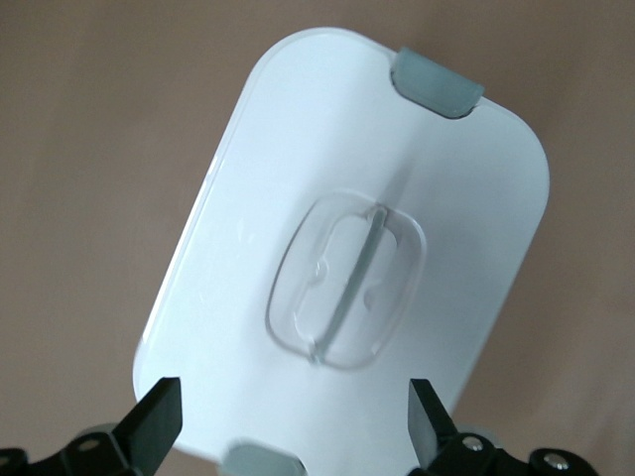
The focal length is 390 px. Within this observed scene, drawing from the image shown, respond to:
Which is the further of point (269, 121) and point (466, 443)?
point (269, 121)

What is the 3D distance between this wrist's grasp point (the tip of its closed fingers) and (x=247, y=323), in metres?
0.117

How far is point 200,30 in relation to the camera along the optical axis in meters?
0.255

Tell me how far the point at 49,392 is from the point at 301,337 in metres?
0.189

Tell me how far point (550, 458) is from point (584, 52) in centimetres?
30.0

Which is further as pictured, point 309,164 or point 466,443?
point 309,164

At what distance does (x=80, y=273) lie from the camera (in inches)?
10.62

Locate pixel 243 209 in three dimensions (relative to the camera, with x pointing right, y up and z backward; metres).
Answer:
(-0.053, 0.022, -0.264)

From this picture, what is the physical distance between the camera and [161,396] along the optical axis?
13.3 cm

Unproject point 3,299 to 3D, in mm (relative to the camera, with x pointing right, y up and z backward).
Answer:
(-225, -41, -270)

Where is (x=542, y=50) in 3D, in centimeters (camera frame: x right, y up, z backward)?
(16.1, 14.0, -27.7)

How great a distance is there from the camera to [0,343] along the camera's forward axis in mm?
273

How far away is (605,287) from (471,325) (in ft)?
0.382

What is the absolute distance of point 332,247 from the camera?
0.890 feet

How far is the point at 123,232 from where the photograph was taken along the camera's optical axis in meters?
0.267

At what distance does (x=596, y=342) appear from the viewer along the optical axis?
1.013ft

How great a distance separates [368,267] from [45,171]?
0.767 feet

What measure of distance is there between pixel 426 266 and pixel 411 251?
16 mm

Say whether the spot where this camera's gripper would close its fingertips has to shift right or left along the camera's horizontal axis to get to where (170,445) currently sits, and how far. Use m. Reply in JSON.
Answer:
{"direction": "left", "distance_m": 0.045}

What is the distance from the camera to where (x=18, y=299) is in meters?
0.271

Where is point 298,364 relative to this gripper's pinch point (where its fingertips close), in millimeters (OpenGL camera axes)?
(-6, -27, -117)

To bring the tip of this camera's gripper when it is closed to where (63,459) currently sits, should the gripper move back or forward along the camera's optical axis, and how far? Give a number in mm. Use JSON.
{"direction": "back", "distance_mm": 65}

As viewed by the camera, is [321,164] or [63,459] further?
[321,164]

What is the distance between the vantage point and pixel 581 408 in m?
0.315

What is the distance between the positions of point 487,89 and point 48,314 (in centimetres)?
35.5
